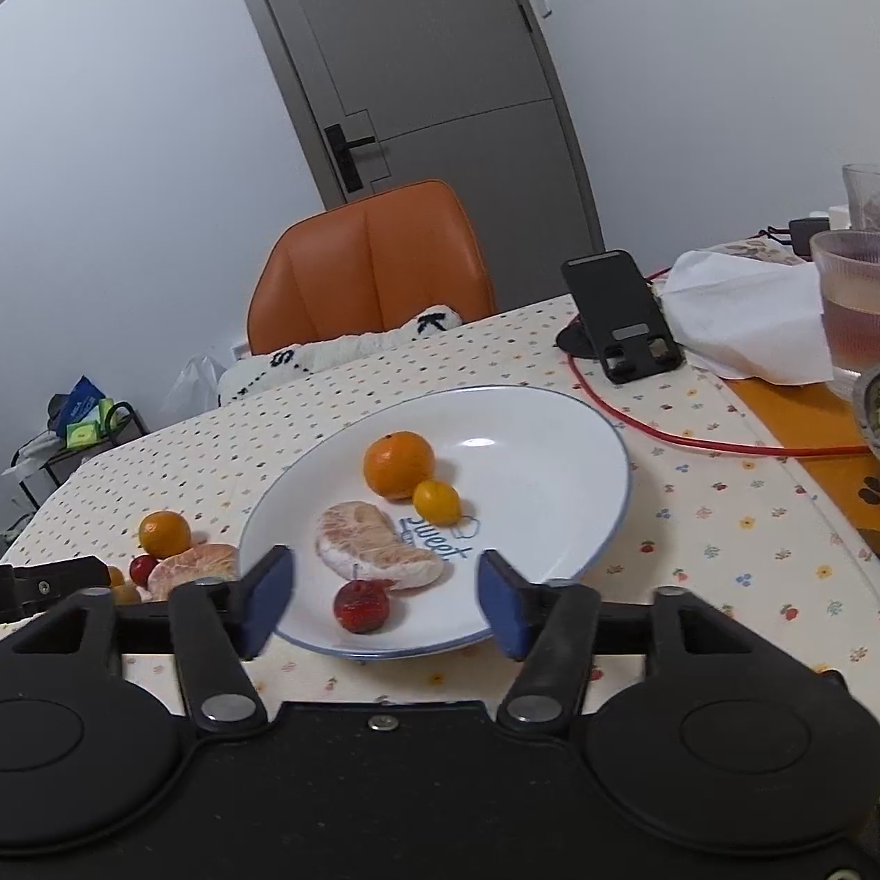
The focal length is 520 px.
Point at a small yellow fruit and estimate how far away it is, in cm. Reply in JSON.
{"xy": [436, 500], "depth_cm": 27.2}
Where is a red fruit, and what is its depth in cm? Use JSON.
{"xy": [361, 605], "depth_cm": 22.3}
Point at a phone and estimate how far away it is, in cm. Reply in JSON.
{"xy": [623, 322], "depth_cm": 36.2}
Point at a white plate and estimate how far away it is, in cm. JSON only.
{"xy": [550, 455], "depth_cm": 28.0}
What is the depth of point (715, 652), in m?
0.069
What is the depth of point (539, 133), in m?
1.468
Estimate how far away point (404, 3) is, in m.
1.253
